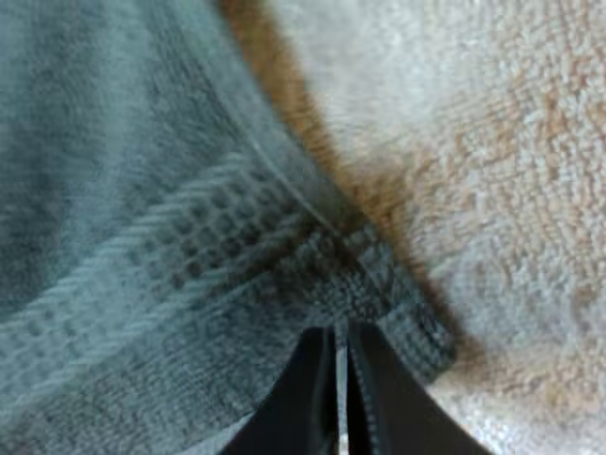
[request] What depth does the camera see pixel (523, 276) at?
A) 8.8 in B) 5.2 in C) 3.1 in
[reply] B
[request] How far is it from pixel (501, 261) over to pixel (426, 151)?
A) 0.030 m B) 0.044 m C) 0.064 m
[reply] A
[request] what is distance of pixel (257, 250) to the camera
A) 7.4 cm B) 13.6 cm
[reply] B
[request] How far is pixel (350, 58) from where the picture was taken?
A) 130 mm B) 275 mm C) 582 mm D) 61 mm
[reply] A
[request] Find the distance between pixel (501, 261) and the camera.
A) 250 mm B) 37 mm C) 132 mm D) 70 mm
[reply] C
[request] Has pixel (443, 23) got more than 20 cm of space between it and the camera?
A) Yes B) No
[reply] B
